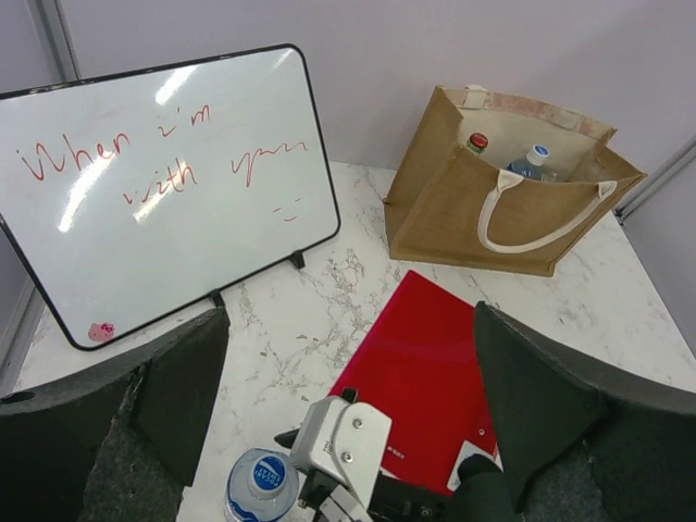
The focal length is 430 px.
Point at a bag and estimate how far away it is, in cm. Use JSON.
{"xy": [460, 211], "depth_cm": 66.7}
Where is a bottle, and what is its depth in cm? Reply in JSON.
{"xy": [262, 488], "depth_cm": 32.5}
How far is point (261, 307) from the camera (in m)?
0.643
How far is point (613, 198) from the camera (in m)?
0.660
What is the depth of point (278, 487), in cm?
32.8
